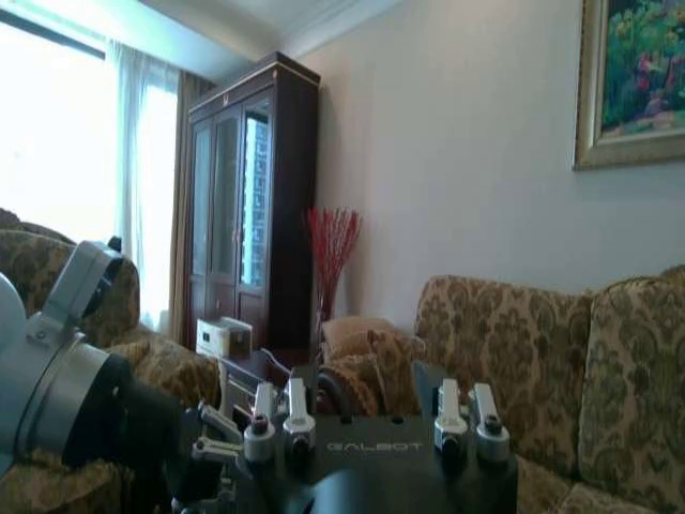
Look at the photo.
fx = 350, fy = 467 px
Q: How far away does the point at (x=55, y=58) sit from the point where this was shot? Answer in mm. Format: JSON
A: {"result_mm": 3109}
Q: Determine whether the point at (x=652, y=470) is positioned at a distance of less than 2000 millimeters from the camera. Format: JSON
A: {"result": true}
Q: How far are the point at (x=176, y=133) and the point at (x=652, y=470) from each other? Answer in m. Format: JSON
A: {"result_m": 4.005}
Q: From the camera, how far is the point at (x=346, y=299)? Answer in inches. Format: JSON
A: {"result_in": 102.1}
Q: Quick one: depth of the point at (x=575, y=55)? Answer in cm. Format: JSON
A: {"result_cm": 162.3}
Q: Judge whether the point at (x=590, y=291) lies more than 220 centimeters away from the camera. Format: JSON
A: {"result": false}
